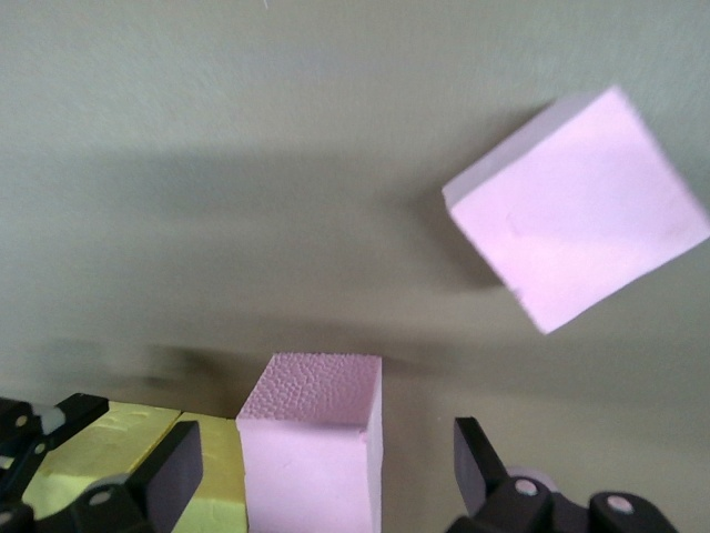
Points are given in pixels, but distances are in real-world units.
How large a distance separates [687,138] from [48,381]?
36.9cm

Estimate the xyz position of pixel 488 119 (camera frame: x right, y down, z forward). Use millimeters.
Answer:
(58, -66, 189)

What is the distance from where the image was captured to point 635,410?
0.724 feet

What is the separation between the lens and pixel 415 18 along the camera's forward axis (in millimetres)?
181

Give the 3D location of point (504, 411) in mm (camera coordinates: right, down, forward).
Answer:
(79, 77, 231)

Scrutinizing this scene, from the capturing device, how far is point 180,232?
8.88 inches

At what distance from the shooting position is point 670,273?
198 millimetres

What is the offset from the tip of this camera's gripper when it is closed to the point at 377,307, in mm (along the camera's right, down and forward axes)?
(21, -40, 58)

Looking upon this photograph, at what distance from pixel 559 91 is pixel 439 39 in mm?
56

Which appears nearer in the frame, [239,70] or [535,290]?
[535,290]

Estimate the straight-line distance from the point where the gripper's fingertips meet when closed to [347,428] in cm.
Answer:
1.3

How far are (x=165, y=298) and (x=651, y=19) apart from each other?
0.262m

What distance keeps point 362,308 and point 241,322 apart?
0.224 ft

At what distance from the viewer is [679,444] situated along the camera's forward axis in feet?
0.731

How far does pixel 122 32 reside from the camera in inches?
7.84

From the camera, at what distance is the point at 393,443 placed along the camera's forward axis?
0.247 metres

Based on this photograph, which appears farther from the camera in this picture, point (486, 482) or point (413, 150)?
point (413, 150)

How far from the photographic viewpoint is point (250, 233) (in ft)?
0.722

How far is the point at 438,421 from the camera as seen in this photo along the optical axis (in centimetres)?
23.9

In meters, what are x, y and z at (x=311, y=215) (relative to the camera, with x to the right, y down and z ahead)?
(-0.023, -0.026, 0.213)

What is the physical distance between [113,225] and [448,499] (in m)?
0.246

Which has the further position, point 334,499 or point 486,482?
point 334,499

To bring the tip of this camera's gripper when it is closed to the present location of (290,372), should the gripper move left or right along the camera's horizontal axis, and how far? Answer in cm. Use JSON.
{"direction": "left", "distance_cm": 2.3}

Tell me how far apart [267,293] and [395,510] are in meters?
0.156

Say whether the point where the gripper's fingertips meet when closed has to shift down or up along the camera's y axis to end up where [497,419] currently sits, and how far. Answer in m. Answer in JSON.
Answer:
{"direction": "down", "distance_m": 0.023}

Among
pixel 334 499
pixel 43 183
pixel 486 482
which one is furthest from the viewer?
pixel 43 183

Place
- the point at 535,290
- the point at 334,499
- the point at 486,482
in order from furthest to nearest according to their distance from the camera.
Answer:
the point at 334,499
the point at 535,290
the point at 486,482
